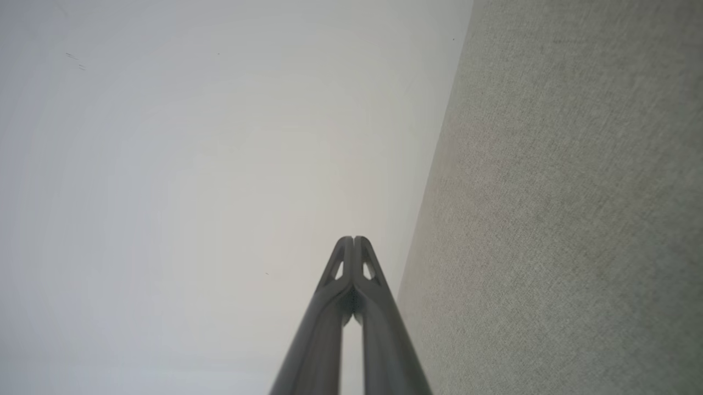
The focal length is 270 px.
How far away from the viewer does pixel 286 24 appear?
1.515ft

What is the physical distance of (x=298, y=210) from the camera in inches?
24.72

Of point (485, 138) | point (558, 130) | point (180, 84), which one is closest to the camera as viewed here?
point (558, 130)

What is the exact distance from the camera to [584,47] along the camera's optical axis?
132 mm

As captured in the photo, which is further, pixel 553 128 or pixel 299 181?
pixel 299 181

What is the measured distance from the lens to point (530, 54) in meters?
0.170

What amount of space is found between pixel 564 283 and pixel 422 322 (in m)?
0.212

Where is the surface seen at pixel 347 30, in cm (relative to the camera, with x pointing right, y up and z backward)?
(-0.7, 32.8, -46.9)

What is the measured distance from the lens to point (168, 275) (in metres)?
0.647

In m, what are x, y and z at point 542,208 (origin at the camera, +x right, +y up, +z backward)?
(0.111, 0.005, -0.155)

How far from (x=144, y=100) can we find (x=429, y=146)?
1.805 ft

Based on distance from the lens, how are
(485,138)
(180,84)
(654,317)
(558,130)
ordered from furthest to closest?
1. (180,84)
2. (485,138)
3. (558,130)
4. (654,317)

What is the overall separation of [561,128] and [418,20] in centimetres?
43.5

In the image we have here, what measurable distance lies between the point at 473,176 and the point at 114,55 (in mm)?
599

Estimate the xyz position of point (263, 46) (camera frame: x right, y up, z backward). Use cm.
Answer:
(-15.6, 30.5, -47.6)

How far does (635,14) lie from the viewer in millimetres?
108

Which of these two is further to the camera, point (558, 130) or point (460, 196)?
point (460, 196)

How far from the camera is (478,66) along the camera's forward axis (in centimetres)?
23.5

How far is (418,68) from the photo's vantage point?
1.644ft

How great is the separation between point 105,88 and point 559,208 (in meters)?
0.668

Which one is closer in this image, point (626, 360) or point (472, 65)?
point (626, 360)

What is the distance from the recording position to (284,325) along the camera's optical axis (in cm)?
78.4

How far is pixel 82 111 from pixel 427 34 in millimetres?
633
